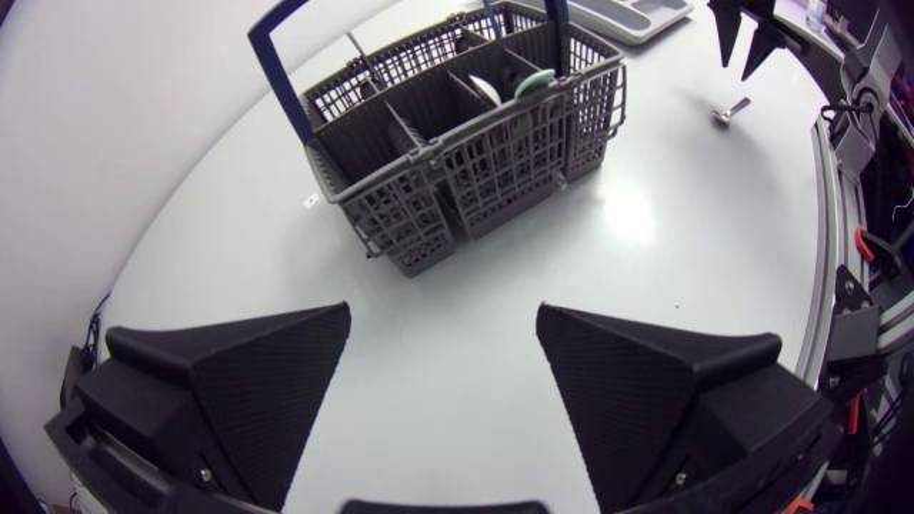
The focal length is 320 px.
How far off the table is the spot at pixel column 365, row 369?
0.0 inches
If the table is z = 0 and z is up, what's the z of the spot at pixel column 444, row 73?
4.3 inches
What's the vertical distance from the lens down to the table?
9.2 inches
